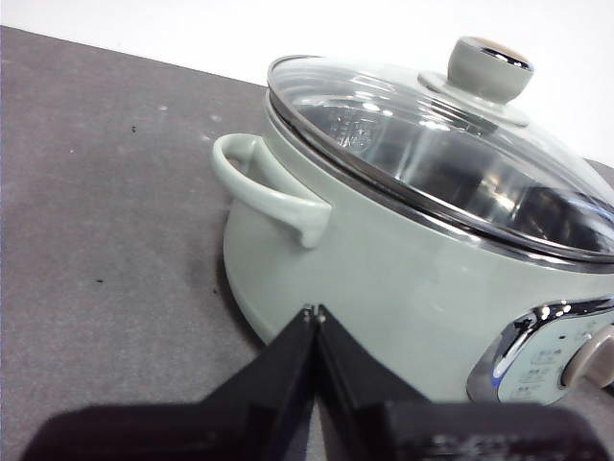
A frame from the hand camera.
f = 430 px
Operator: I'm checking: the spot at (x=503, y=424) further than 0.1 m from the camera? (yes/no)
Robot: no
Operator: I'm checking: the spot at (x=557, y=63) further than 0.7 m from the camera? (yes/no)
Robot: yes
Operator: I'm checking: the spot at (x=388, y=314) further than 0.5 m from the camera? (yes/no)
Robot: no
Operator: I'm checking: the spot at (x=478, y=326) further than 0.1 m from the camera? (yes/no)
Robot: yes
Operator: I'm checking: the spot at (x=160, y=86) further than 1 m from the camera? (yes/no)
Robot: no
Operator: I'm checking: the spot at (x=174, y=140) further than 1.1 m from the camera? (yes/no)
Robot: no
